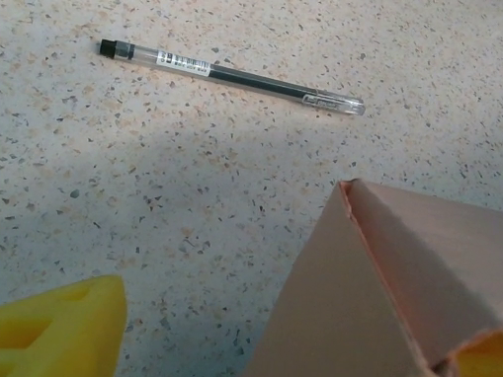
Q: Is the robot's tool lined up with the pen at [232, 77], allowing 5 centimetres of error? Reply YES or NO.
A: YES
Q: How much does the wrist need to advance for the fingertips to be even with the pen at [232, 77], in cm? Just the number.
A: 12.4
